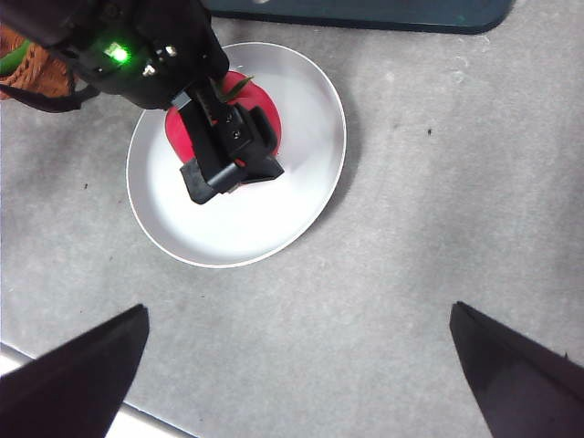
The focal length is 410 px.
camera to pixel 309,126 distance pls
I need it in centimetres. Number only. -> 32.2
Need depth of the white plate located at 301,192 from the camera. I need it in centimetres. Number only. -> 31.1
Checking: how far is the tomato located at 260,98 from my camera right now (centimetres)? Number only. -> 26.7
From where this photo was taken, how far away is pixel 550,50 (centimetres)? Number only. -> 28.5
